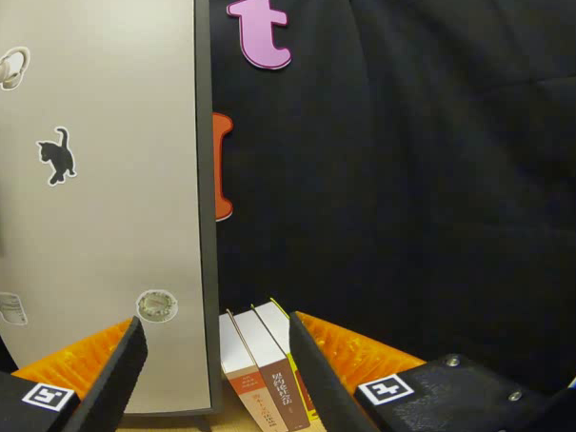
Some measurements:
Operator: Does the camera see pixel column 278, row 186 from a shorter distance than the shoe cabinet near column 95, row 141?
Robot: no
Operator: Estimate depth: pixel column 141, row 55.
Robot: 21.5 centimetres
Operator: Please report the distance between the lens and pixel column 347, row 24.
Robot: 81.6 centimetres
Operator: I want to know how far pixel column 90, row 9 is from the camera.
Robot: 17.8 centimetres
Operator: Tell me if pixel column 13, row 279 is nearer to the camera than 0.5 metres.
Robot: yes
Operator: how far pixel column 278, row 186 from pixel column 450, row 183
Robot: 48.0 centimetres
